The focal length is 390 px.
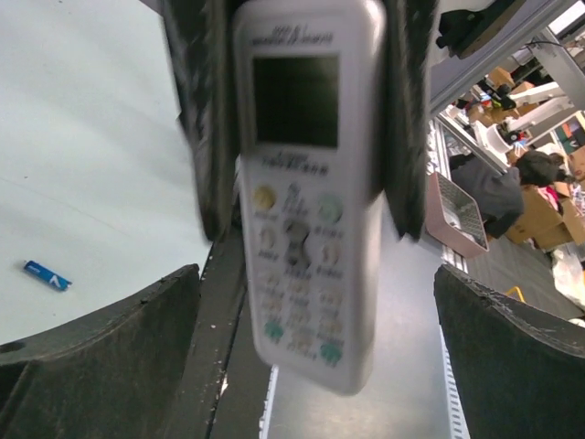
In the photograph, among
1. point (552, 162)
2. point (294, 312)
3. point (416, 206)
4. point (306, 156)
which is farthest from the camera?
point (552, 162)

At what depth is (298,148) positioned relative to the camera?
0.12 metres

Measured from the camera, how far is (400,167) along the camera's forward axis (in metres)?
0.10

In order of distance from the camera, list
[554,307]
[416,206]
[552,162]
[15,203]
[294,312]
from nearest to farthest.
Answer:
[416,206]
[294,312]
[15,203]
[552,162]
[554,307]

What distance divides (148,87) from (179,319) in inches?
22.08

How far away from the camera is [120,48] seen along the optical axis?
2.003ft

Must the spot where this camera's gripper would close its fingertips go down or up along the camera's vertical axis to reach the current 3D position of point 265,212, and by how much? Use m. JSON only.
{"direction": "up", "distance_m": 0.022}

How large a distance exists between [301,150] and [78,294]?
38.1cm

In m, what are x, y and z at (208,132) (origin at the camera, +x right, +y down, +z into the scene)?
(-0.020, -0.021, 0.094)

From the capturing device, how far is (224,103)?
0.349 feet

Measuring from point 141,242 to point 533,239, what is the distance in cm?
379.5

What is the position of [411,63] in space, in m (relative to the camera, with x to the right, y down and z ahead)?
(0.030, -0.040, 0.098)

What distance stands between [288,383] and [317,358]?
38.8cm

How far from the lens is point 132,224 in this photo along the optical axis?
0.48m

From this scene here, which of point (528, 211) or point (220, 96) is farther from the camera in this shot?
point (528, 211)

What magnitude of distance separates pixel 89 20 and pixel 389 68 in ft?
2.14

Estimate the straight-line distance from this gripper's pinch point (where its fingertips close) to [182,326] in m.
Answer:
0.05

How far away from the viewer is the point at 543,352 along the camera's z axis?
7.2cm

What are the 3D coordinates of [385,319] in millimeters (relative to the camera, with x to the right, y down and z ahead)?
(157, 169, 653)

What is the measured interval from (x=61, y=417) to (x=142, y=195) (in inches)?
18.39

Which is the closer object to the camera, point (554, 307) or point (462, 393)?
point (462, 393)

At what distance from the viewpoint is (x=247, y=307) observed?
1.676 feet

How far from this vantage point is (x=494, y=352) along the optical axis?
9.3 cm

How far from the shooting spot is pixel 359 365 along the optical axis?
0.13 m

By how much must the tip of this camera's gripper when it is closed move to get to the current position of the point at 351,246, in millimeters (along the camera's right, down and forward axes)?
(8, -11, -32)

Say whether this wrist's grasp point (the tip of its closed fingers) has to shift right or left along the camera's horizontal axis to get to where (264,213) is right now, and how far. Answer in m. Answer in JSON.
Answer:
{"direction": "left", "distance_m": 0.019}

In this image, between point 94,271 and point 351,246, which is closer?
point 351,246
